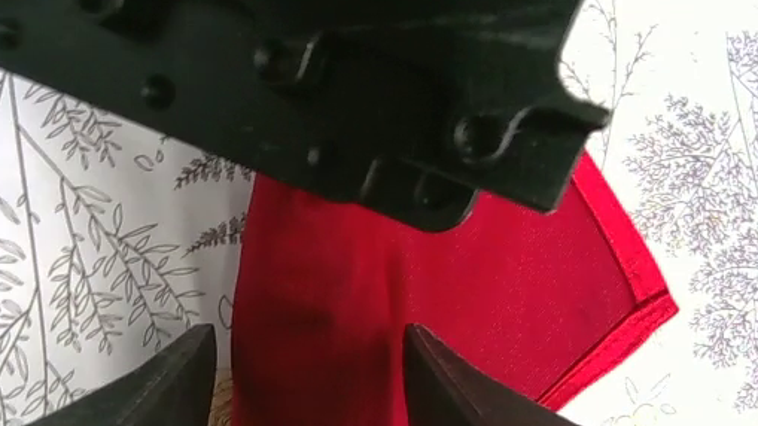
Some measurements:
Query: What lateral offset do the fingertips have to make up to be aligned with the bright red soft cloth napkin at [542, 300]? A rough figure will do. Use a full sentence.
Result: Measured sideways from the fingers, the position of the bright red soft cloth napkin is 7 cm to the right.
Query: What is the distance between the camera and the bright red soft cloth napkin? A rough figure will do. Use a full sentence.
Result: Relative to the camera, the bright red soft cloth napkin sits at a depth of 18 cm.
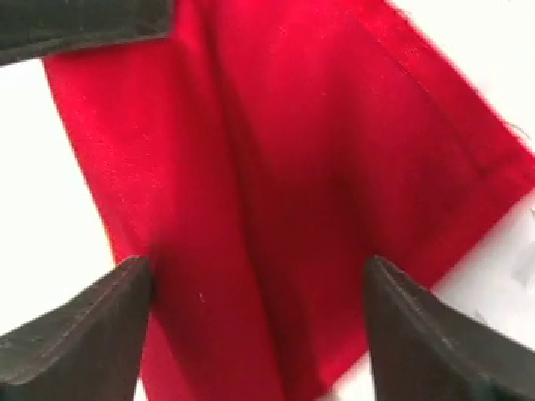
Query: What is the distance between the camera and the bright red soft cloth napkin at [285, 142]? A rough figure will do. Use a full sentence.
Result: Relative to the camera, the bright red soft cloth napkin sits at a depth of 16 cm.
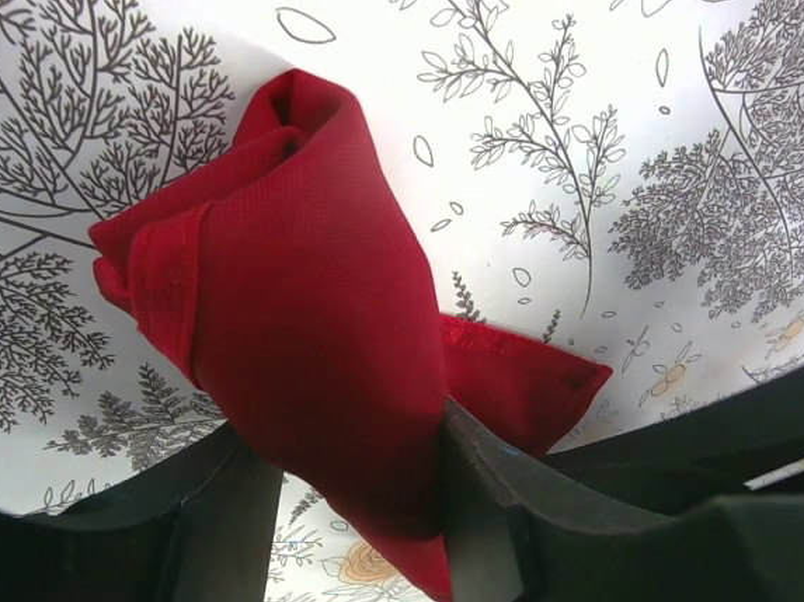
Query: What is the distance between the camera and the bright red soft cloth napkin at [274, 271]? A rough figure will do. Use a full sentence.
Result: Relative to the camera, the bright red soft cloth napkin sits at a depth of 10 cm.
